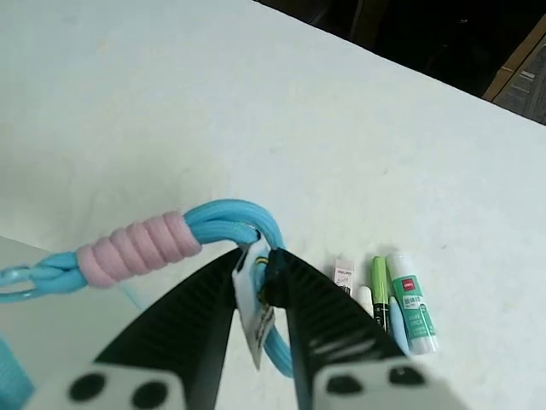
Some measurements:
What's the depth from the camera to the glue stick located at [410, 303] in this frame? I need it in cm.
approx. 31.3 cm

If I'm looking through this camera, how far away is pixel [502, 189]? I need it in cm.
approx. 38.0 cm

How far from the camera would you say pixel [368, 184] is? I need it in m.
approx. 0.373 m

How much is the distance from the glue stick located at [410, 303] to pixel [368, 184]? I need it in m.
approx. 0.118 m

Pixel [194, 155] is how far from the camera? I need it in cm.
approx. 37.6 cm

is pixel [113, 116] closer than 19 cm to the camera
no

